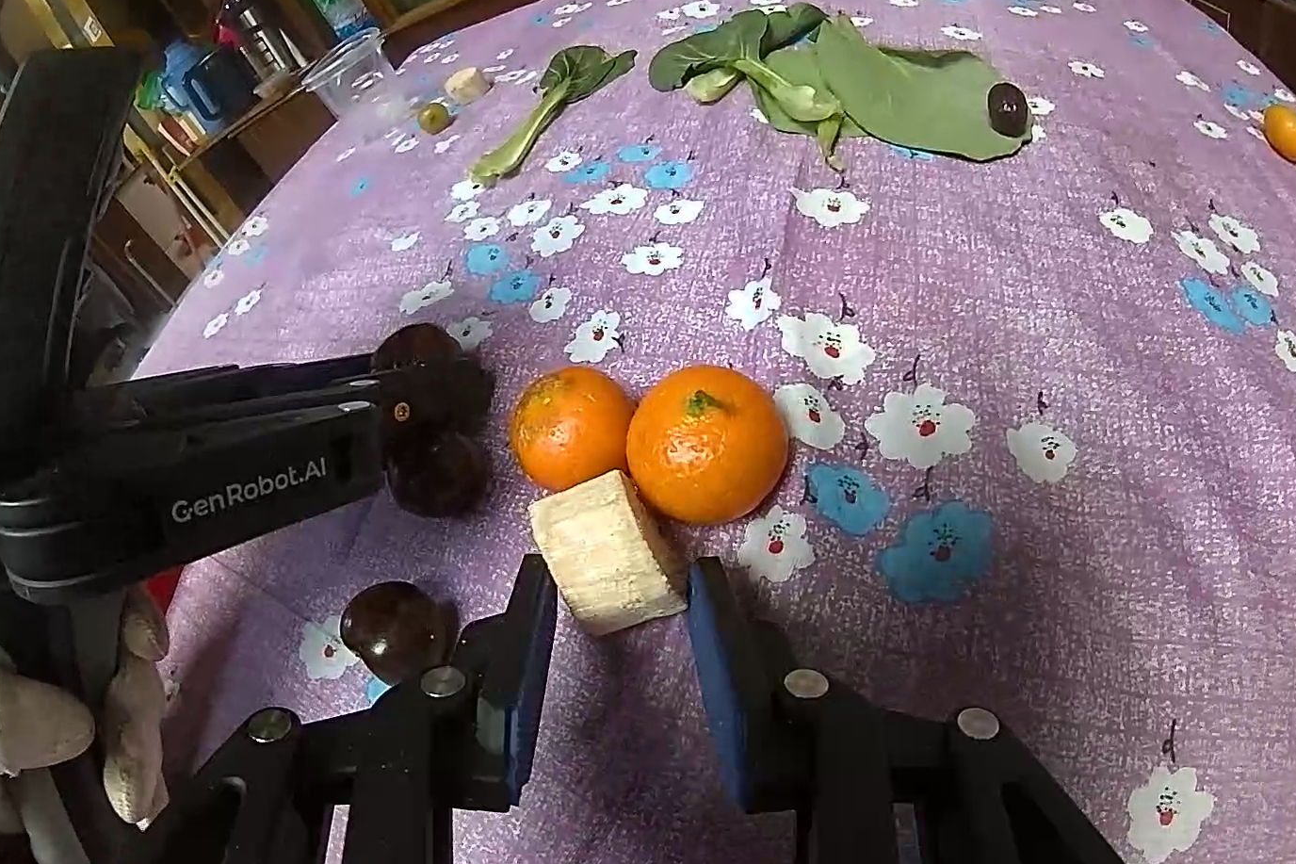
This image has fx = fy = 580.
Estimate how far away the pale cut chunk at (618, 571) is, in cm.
12.4
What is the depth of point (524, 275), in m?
0.22
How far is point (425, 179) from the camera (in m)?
0.31
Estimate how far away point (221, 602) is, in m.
0.18
